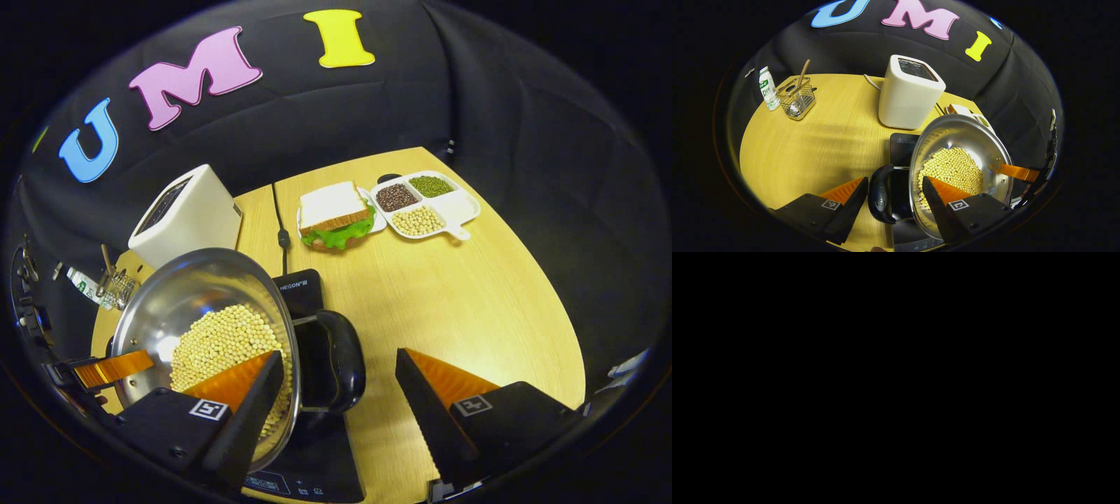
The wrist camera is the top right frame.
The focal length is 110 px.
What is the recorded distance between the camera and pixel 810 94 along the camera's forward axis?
24.8 cm

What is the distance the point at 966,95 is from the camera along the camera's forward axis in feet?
2.38

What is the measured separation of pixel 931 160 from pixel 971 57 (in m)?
0.76

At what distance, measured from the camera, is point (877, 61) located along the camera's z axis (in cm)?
47.5

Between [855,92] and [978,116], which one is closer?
[855,92]

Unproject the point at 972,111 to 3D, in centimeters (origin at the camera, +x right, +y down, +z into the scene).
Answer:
(43.2, -10.8, 52.0)

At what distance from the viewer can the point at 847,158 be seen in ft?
0.73

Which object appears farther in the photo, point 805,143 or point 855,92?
point 855,92

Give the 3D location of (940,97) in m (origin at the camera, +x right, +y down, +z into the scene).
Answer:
(0.220, -0.170, 0.498)

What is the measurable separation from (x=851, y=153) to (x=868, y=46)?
0.55m

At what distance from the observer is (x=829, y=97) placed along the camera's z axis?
326 mm

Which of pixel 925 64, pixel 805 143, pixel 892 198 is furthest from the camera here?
pixel 925 64

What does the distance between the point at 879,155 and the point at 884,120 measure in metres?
0.10

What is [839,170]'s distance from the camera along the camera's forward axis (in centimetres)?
20.1

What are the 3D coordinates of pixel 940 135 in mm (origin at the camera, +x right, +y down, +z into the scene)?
(94, 18, 221)

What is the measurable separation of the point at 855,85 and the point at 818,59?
342 millimetres

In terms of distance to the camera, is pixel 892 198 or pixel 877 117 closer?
pixel 892 198

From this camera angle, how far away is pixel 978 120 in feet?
1.46

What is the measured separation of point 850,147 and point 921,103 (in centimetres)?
19.6

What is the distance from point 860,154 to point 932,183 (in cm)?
17.4

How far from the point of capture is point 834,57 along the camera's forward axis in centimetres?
40.3

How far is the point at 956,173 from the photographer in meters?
0.20

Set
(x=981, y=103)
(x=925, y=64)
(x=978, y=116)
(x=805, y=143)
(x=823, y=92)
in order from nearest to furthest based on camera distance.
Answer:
(x=805, y=143)
(x=925, y=64)
(x=823, y=92)
(x=978, y=116)
(x=981, y=103)
